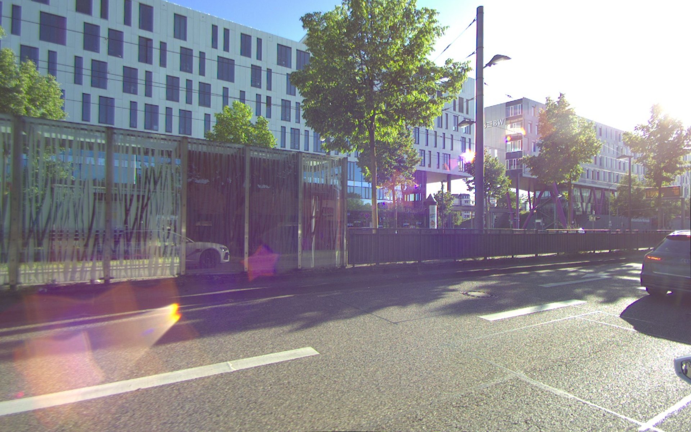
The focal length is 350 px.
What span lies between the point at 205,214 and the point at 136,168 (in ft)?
4.74

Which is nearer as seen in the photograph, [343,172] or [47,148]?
[47,148]

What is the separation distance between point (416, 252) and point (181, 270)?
235 inches

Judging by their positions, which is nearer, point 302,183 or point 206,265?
point 206,265

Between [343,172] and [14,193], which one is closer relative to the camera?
[14,193]

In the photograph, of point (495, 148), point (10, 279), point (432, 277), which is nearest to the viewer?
point (10, 279)

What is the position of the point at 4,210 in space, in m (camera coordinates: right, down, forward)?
(-5.32, -0.13, 5.49)

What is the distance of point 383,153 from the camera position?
75.1 ft

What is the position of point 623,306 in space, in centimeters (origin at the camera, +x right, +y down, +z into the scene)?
(523, 161, 672)

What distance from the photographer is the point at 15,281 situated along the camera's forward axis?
18.2 ft

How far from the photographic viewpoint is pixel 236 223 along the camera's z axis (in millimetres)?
7405

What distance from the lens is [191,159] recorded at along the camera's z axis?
22.9 ft

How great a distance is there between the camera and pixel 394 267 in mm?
9243

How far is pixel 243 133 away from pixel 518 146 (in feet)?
235

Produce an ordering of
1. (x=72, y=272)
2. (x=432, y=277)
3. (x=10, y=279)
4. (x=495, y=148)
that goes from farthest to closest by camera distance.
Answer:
(x=495, y=148)
(x=432, y=277)
(x=72, y=272)
(x=10, y=279)

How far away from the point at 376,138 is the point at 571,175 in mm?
9764

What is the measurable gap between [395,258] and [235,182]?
177 inches

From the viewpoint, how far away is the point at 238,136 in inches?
684

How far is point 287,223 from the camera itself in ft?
26.5

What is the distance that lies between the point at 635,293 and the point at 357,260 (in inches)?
238

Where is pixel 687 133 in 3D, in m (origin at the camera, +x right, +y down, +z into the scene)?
(17.88, -4.32, 18.64)

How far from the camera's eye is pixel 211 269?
7.11 m

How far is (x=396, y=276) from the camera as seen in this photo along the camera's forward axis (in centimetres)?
864
